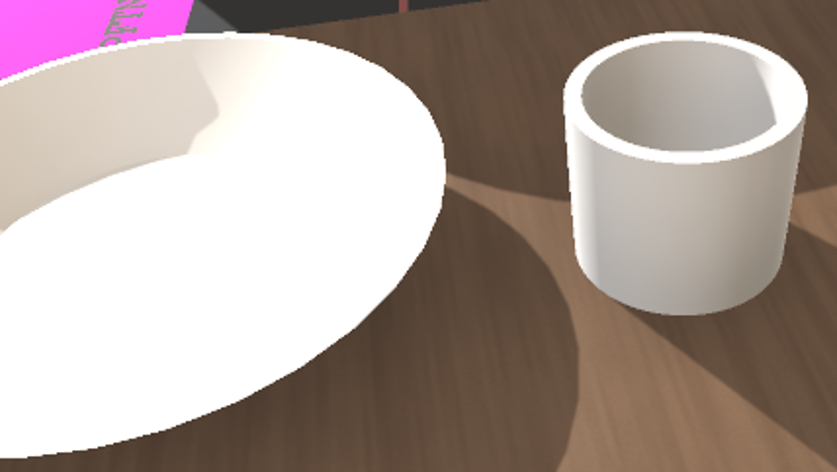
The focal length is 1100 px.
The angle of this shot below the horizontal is 40 deg.
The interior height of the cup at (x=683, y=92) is 4.2 cm.
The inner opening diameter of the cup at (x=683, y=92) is 4.6 cm.
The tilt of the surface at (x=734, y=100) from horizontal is 88 deg.
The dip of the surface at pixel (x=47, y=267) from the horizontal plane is 0 deg.
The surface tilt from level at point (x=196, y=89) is 36 deg.
